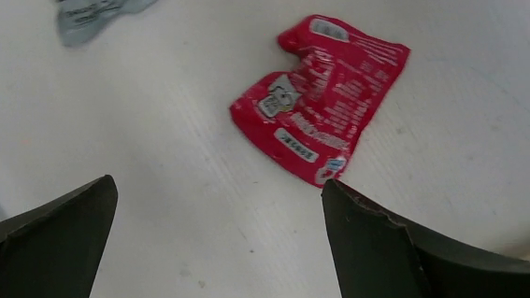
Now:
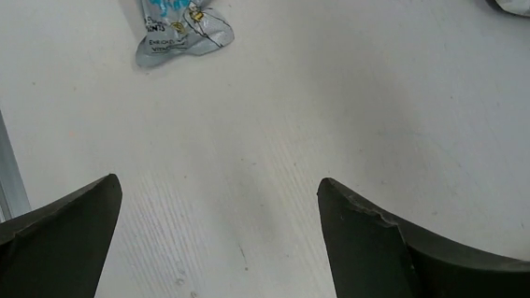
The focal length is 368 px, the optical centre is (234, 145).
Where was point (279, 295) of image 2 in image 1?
[293, 272]
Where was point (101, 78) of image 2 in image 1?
[34, 68]
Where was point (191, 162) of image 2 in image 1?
[163, 147]
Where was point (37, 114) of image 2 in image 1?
out of view
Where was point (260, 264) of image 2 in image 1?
[265, 245]
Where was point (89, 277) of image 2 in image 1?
on the gripper
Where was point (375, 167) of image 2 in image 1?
[388, 114]
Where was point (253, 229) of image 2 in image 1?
[251, 209]
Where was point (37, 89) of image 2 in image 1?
out of view
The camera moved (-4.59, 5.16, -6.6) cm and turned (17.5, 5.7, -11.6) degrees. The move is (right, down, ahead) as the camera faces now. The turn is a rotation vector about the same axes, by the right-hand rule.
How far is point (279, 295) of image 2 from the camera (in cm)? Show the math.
In image 1: (293, 272)
Lens distortion: small
With the camera's turn undone = (293, 272) rotated by (-17.5, -5.7, 11.6) degrees = (219, 423)
Parallax in y = 423 − 295 = 128 px
Pixels from centre = 423 − 145 = 278 px
Depth = (focal length × move down − pixels from centre × move ahead) / parallax = (368 × 5.16 − 278 × (-6.6)) / 128 = (1898.88 − (-1834.8)) / 128 = 3733.68 / 128 = 29.2 cm
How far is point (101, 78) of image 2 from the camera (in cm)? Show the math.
In image 1: (34, 68)
Lens distortion: small
With the camera's turn undone = (34, 68) rotated by (-17.5, -5.7, 11.6) degrees = (1, 136)
Parallax in x = 1 − 101 = -100 px
Pixels from centre = 1 − 234 = -233 px
Depth = (focal length × move right − pixels from centre × move ahead) / parallax = (368 × (-4.59) − (-233) × (-6.6)) / (-100) = (-1689.12 − 1537.8) / (-100) = -3226.92 / (-100) = 32.3 cm
